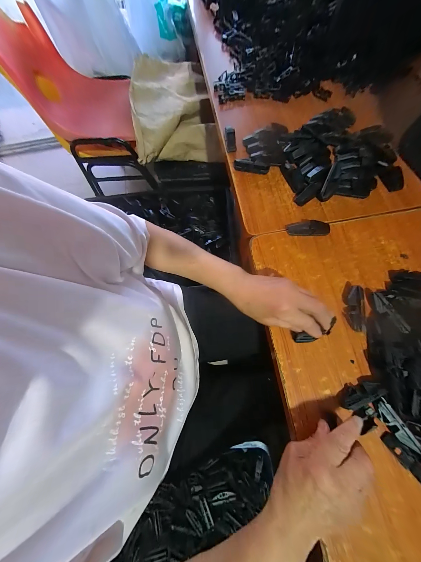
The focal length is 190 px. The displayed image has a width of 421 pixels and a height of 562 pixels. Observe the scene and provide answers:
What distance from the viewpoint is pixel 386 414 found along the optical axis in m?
0.265

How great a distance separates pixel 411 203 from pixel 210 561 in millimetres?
636

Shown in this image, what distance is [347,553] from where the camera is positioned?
9.37 inches

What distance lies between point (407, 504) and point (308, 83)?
0.809 metres

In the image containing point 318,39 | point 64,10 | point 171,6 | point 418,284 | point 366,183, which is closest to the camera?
point 418,284

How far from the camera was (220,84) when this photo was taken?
482mm

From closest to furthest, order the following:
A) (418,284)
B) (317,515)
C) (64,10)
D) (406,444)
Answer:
1. (317,515)
2. (406,444)
3. (418,284)
4. (64,10)

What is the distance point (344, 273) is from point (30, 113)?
2.238 meters

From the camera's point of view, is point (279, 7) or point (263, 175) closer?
point (263, 175)

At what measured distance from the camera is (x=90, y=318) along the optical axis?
183 mm

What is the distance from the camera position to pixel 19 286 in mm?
140

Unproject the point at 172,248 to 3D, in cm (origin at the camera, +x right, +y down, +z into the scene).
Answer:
(-6.5, -5.6, 32.8)

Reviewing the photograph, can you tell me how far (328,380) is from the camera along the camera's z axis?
290 mm

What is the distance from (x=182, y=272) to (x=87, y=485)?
264mm

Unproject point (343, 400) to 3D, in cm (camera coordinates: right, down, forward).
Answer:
(19.7, 17.7, 28.0)

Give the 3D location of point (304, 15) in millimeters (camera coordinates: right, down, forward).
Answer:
(235, -667, 476)

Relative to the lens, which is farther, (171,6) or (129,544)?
(171,6)

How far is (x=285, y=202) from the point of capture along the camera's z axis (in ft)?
1.257

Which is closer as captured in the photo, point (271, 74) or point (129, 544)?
point (271, 74)

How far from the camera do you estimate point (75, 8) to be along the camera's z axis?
1.971 feet

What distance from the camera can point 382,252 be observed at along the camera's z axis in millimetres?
344

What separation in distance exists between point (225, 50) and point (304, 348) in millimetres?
800

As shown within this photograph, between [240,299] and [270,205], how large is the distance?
8.58 inches
